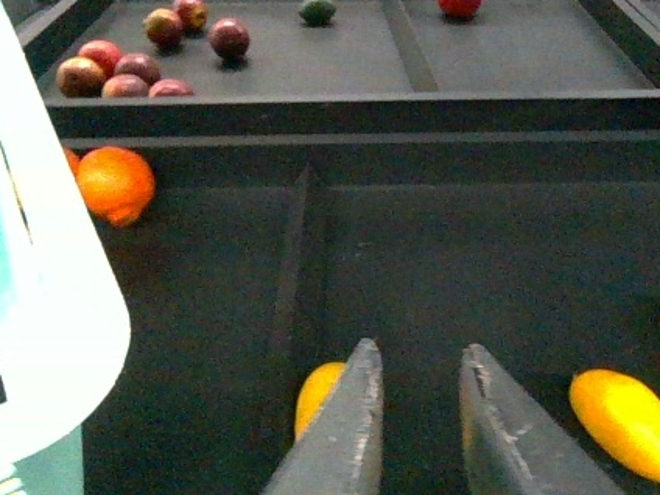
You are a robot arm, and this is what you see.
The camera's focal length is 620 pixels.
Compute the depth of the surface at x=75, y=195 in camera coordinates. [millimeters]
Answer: The z-distance from the camera to the surface at x=75, y=195 is 238 mm.
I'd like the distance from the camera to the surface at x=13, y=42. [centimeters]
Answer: The surface at x=13, y=42 has a depth from the camera of 30.3 cm.
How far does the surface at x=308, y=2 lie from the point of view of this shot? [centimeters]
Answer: The camera is separated from the surface at x=308, y=2 by 140.2 cm.
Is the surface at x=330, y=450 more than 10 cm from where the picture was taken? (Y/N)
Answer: N
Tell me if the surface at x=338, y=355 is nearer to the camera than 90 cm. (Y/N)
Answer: Y
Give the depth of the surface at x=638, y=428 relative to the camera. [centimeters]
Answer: From the lens, the surface at x=638, y=428 is about 48.9 cm away.
